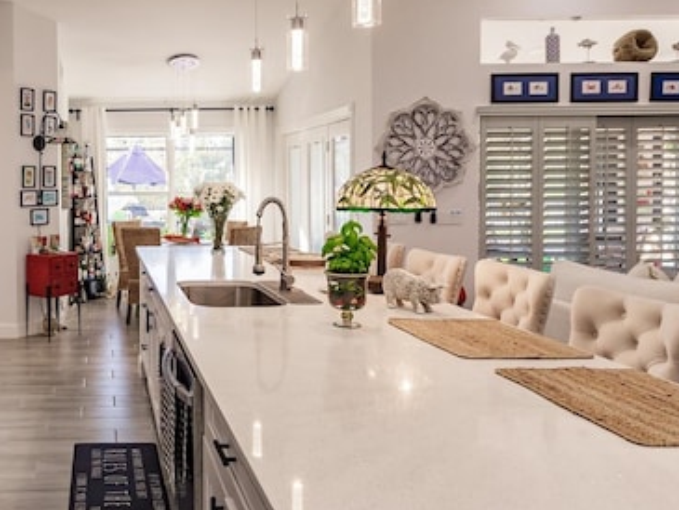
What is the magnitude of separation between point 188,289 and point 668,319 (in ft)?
6.37

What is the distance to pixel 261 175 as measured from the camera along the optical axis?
9.72m

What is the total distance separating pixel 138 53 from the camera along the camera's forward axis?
7.47 metres

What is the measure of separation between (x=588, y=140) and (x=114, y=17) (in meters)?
4.53

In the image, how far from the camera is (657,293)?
3022 mm

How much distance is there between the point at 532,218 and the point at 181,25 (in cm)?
394

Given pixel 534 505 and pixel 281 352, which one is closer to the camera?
pixel 534 505

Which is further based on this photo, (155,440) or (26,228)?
(26,228)

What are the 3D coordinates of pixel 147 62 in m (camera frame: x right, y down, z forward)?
(-2.30, -2.31, 7.84)

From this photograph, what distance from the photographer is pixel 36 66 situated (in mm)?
6034

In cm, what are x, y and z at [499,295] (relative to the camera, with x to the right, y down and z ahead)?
(64, 16, 284)

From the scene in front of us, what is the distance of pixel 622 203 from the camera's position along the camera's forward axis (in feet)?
19.9

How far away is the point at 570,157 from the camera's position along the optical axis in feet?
19.5

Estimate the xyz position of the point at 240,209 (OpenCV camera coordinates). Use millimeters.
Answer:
(-1474, -679, 9908)

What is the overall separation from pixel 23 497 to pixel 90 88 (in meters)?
7.08

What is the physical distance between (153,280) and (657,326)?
2.23 meters

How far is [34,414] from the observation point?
4003 mm

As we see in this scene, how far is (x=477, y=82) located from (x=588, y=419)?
4781 millimetres

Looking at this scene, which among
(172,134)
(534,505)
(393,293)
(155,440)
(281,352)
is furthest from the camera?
(172,134)

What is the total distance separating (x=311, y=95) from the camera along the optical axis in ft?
24.7

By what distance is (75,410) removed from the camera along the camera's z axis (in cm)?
412

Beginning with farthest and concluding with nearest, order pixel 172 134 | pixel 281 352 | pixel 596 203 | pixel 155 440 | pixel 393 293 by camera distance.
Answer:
1. pixel 172 134
2. pixel 596 203
3. pixel 155 440
4. pixel 393 293
5. pixel 281 352

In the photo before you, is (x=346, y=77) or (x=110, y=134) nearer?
(x=346, y=77)
